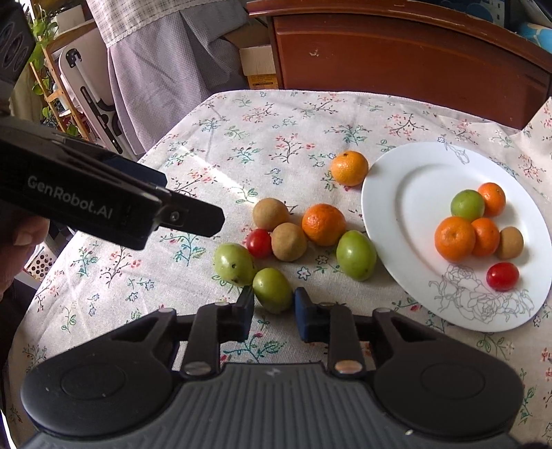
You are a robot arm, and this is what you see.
The cherry tomato at <259, 243> is at a depth of nineteen centimetres.
The larger speckled green fruit at <232, 264> is at a depth of seventeen centimetres.
The bench at <402, 55> is at a depth of twenty-five centimetres.
The white plate at <407, 193> is at a depth of twenty-one centimetres.
The point at <218, 126> is at a depth of thirty-four centimetres.
The point at <459, 188> is at a depth of twenty centimetres.
The camera's distance to the point at <333, 230> comes out to eighteen centimetres.
